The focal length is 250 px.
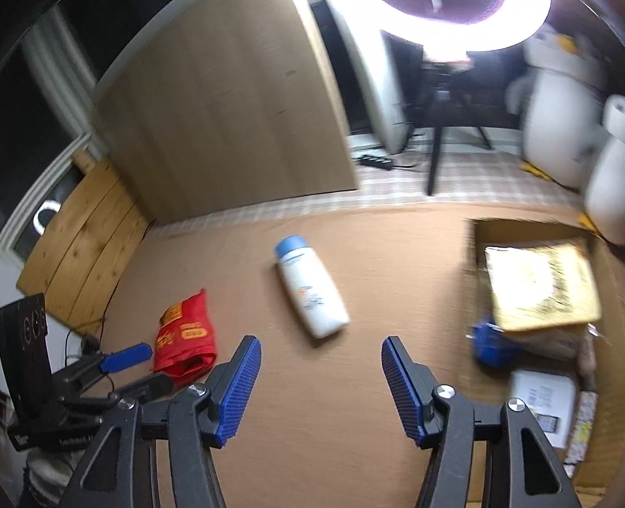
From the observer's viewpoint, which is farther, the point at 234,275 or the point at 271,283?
the point at 234,275

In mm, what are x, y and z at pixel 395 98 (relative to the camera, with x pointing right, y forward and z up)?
(139, 364, 272)

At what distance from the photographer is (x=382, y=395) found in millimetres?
185

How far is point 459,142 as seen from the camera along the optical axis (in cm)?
36.5

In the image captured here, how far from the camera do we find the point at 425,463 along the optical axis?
0.437ft

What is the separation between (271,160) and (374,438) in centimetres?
42.1

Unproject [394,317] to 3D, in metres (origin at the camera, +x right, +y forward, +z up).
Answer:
(0.078, 0.225, -0.059)

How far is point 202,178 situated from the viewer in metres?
0.488

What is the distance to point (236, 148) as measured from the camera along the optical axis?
0.419m

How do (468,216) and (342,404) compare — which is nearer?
(342,404)

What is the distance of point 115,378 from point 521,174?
0.748 meters

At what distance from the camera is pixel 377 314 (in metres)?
0.235

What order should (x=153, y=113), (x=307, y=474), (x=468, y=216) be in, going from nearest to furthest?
(x=307, y=474) → (x=468, y=216) → (x=153, y=113)

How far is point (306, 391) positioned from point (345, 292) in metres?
0.108

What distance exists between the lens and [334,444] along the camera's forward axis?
0.558 ft

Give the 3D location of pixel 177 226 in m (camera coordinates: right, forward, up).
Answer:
(-0.312, 0.529, 0.068)

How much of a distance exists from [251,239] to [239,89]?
0.252 meters

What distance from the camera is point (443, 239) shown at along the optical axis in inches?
10.15

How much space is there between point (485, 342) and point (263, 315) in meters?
0.231

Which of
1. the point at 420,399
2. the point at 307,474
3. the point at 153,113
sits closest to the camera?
the point at 420,399

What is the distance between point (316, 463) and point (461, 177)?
38.9 centimetres

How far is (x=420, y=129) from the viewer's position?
1.352ft
